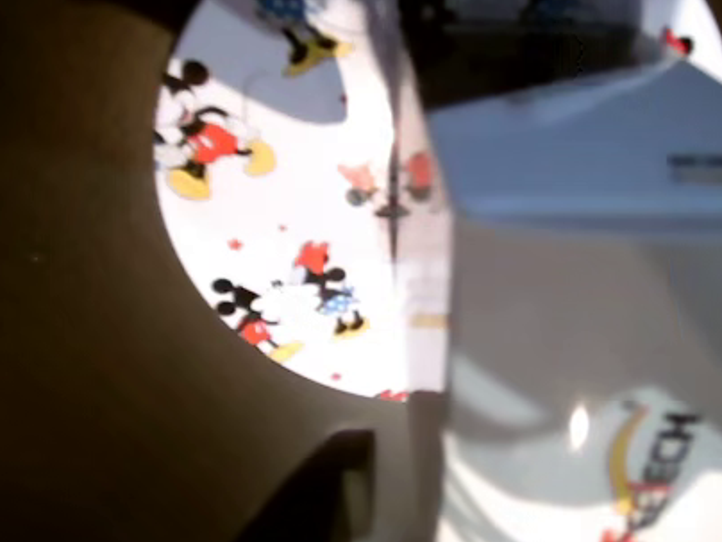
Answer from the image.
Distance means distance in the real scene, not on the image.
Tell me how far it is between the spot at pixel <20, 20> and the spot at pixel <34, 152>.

0.032 m

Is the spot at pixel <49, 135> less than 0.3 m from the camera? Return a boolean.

true

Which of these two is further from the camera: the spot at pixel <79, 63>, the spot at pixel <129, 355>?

the spot at pixel <129, 355>

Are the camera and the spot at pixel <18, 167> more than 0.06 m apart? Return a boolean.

true

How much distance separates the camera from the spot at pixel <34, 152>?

0.136 m

